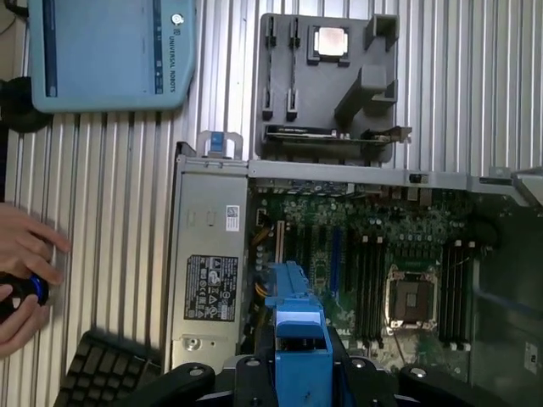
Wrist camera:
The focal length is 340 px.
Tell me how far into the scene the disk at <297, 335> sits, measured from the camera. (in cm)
approximately 11.2 cm
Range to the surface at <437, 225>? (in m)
approximately 0.490 m
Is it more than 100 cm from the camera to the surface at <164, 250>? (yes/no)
no
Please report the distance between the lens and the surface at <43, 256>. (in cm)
approximately 45.9 cm
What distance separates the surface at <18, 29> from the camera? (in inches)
approximately 19.8 in
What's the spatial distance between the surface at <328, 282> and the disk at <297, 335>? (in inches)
approximately 15.1 in
